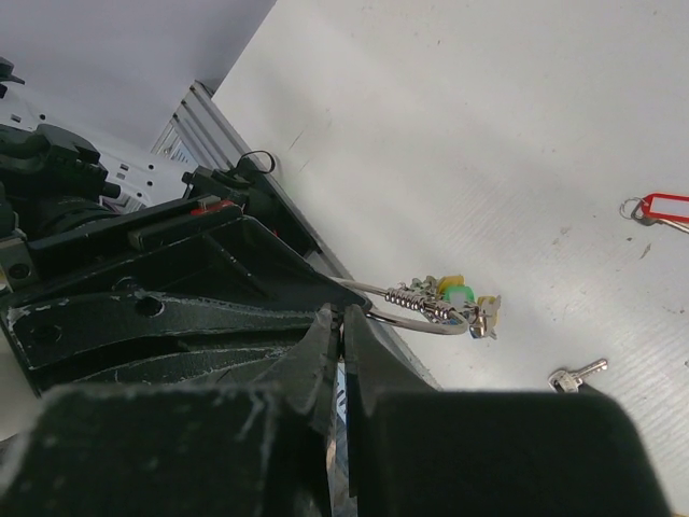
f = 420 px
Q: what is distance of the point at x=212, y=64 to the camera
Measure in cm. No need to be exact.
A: 73
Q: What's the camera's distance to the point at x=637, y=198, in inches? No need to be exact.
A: 15
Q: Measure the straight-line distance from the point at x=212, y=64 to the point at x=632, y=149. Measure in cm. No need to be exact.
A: 65
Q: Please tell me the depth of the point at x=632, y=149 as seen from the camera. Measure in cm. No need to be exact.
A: 38
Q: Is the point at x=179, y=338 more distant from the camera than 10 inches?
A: nope
